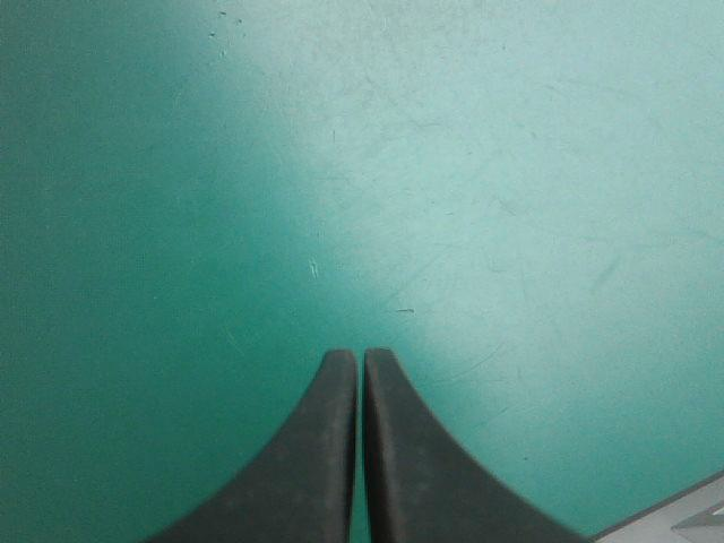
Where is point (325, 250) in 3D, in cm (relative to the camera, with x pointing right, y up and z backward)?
(-1.6, -0.3, -28.0)

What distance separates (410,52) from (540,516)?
0.263 meters

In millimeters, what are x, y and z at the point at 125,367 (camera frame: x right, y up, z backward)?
(-115, -61, -279)

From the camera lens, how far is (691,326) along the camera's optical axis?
261 millimetres

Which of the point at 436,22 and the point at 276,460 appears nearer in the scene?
the point at 276,460

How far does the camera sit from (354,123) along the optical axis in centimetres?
28.8

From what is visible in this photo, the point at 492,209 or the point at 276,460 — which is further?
the point at 492,209

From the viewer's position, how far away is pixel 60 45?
30.7cm

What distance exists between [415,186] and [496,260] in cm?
5.4

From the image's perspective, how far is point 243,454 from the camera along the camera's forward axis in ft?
0.881

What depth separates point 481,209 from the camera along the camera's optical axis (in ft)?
0.908

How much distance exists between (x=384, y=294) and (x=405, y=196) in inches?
1.99

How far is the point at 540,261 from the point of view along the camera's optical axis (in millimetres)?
271

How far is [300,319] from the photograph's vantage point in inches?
10.86

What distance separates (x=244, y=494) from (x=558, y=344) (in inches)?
8.90

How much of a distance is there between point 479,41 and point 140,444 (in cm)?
26.2

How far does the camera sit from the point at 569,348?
0.866ft

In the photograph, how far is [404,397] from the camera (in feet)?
0.308

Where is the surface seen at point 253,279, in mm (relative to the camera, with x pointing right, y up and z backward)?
(-52, -18, -280)

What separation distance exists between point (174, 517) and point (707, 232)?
11.23 inches

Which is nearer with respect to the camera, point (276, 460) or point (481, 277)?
point (276, 460)
